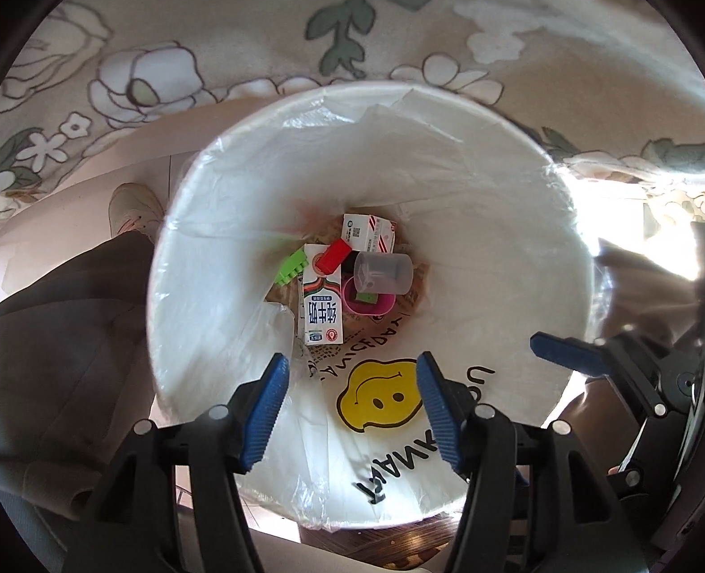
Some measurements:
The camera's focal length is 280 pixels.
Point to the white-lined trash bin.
(x=209, y=271)

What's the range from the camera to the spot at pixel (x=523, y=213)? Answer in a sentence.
As far as I can tell, the spot at pixel (x=523, y=213) is 5.8 inches from the camera.

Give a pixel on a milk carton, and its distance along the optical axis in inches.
(x=320, y=307), 12.6 inches

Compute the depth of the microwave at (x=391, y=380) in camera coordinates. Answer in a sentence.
I can't find the microwave in this picture.

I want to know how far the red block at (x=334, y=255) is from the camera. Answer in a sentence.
The camera sees the red block at (x=334, y=255) at a depth of 12.4 inches.

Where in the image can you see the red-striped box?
(x=369, y=231)

